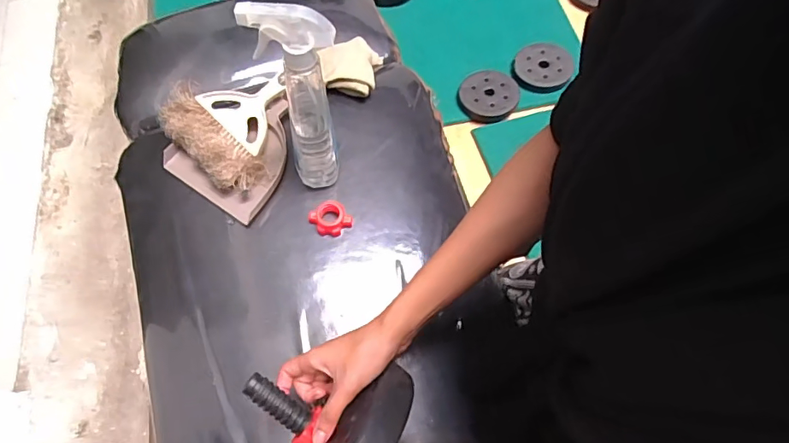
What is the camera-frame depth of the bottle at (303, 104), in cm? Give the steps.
Opposite edges: (258, 1), (332, 186)
Real span across the view ≈ 21.3 cm
Apparent span = √((332 − 258)² + (186 − 1)²) = 199 px
Focal length ≈ 500 px
Depth = focal length × real span ÷ apparent span = 500 × 21.3 ÷ 199 = 53.5 cm
